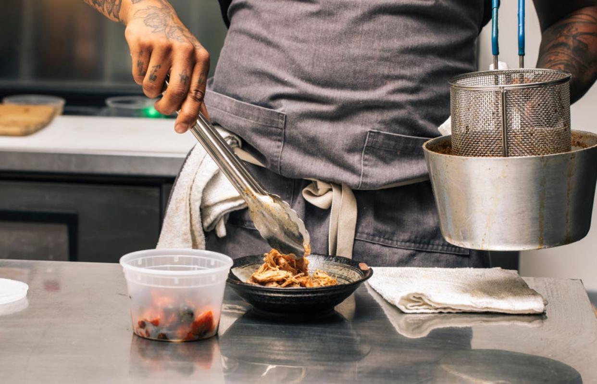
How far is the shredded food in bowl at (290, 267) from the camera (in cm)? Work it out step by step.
Edges: (257, 268), (336, 284)
True size ≈ 9.0 cm
Size in pixels = sqrt((336 - 257)^2 + (284 - 268)^2) = 81 px
Focal length ≈ 1420 px
Distance = focal length * true size / size in pixels = 1420 * 9.0 / 81 = 157.8 cm
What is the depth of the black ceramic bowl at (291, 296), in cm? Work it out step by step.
Edges: (228, 275), (371, 275)
True size ≈ 15.5 cm
Size in pixels = 371 - 228 = 143 px
Distance = focal length * true size / size in pixels = 1420 * 15.5 / 143 = 153.9 cm
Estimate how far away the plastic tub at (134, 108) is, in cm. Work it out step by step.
Edges: (109, 113), (165, 116)
True size ≈ 11.7 cm
Size in pixels = sqrt((165 - 109)^2 + (116 - 113)^2) = 56 px
Distance = focal length * true size / size in pixels = 1420 * 11.7 / 56 = 296.7 cm
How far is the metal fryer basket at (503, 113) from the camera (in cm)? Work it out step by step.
Edges: (450, 112), (570, 112)
True size ≈ 12.7 cm
Size in pixels = 570 - 450 = 120 px
Distance = focal length * true size / size in pixels = 1420 * 12.7 / 120 = 150.3 cm
